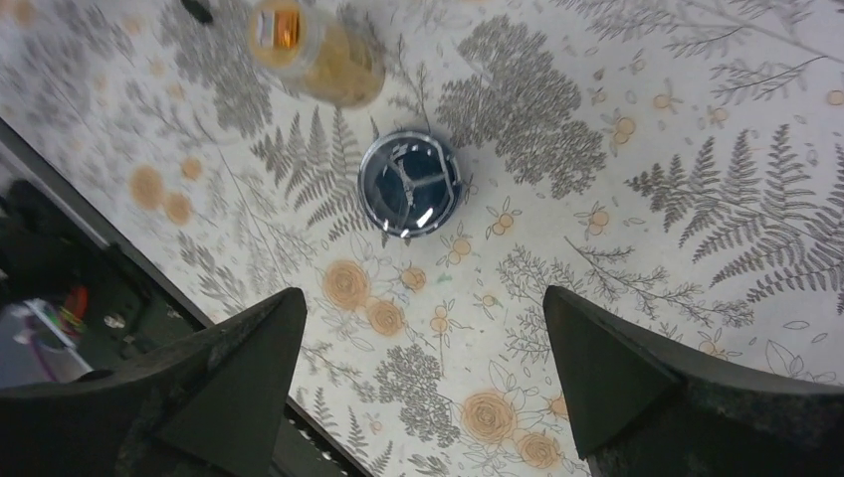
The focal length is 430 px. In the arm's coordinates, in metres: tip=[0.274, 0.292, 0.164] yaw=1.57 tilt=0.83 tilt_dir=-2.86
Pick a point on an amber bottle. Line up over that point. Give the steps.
Amber bottle: at (333, 62)
Where the gripper would land: (492, 250)
Error right in the image ≈ -0.084 m
Error up in the image ≈ 0.116 m
Image right, in the arm's axes = (cos(yaw), sin(yaw)) = (cos(1.57), sin(1.57)) = (0.001, 1.000)
Image up, in the arm's axes = (-sin(yaw), cos(yaw)) = (-1.000, 0.001)
Move = error right × image right + error up × image up = -0.084 × (0.001, 1.000) + 0.116 × (-1.000, 0.001) = (-0.116, -0.084) m
Target = tip + move = (0.274, 0.292) + (-0.116, -0.084) = (0.158, 0.208) m
Distance to move = √((-0.116)² + (-0.084)²) = 0.143 m
Lined up before moving (within 0.02 m)? 0.143 ≥ 0.02, so no
